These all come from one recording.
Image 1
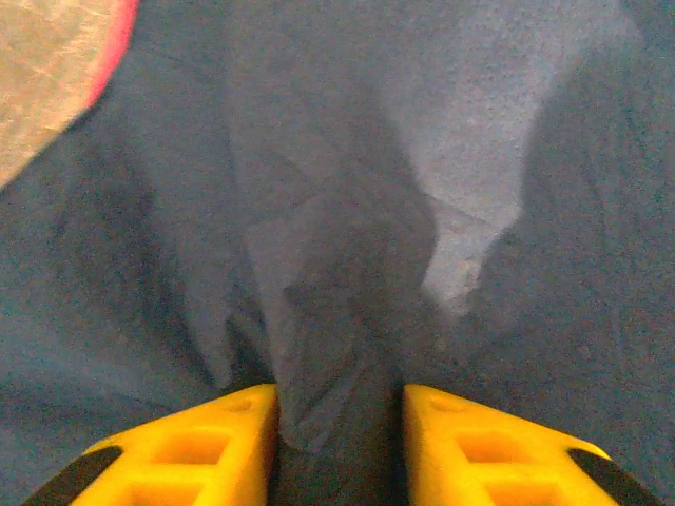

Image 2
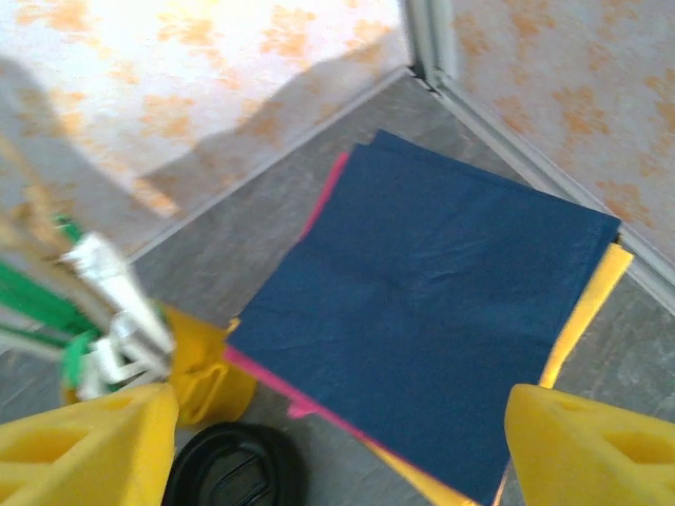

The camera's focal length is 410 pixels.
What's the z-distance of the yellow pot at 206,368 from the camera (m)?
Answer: 0.29 m
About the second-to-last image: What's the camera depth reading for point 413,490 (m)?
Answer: 0.07 m
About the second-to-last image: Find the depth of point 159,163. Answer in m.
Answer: 0.15 m
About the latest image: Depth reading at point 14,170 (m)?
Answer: 0.36 m
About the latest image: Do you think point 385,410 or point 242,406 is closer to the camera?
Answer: point 385,410
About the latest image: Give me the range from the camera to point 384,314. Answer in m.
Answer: 0.29 m
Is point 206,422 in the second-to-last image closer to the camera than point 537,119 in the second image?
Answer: yes
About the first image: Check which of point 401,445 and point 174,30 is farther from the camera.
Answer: point 174,30
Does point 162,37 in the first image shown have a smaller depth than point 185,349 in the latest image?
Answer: yes
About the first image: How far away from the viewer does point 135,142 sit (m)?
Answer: 0.15 m
